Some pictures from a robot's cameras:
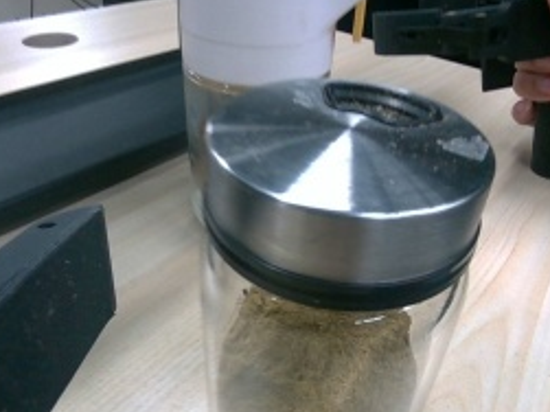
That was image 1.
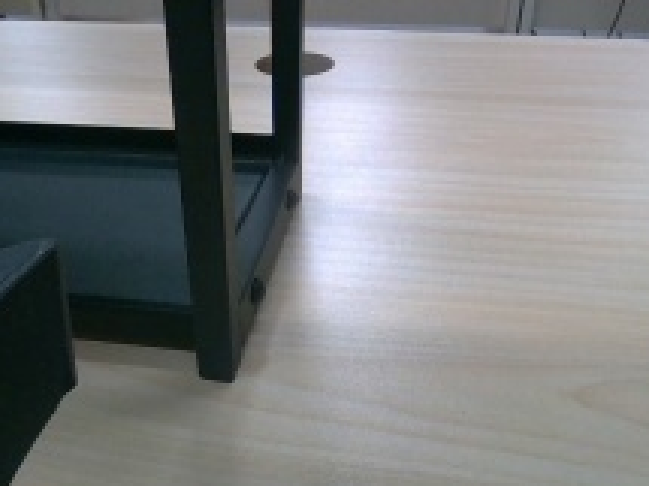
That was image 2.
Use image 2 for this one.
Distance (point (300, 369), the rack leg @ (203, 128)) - 59 mm
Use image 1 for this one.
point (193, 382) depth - 151 mm
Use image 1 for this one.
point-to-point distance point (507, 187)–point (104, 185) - 212 mm
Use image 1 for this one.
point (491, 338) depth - 168 mm
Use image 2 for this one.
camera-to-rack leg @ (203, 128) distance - 96 mm
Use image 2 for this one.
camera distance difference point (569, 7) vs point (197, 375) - 1080 mm
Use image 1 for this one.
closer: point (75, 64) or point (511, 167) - Point (511, 167)
